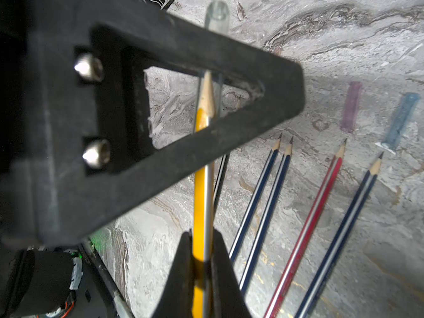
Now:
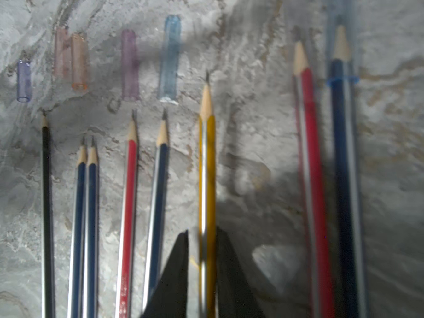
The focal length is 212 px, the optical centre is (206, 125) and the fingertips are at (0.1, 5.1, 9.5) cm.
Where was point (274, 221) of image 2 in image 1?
out of view
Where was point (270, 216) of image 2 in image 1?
out of view
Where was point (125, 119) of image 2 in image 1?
[330, 139]
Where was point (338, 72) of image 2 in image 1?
out of view
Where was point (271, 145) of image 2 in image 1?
out of view
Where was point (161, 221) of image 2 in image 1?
[352, 225]
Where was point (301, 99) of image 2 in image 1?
out of view
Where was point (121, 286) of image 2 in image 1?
[297, 251]
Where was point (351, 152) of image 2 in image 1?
out of view
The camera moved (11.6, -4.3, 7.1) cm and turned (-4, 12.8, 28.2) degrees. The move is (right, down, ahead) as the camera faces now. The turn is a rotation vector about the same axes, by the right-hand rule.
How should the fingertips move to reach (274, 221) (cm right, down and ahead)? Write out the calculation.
Same point in image 1: out of view, so can't triangulate
Estimated depth ≈ 8.8 cm
Right of the camera ≈ 2.8 cm
Down from the camera ≈ 3.7 cm
From the fingertips = (right, down, depth) - fingertips = (2.8, 3.7, 8.8) - (0.1, 5.1, 9.5) = (2.7, -1.4, -0.7) cm
If I closed now, would that point be between the fingertips? maybe
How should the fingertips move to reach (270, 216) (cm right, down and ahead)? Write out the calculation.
Same point in image 1: out of view, so can't triangulate
Estimated depth ≈ 8.9 cm
Right of the camera ≈ 2.7 cm
Down from the camera ≈ 3.6 cm
From the fingertips = (right, down, depth) - fingertips = (2.7, 3.6, 8.9) - (0.1, 5.1, 9.5) = (2.6, -1.5, -0.6) cm
If I closed now, would that point be between the fingertips? maybe
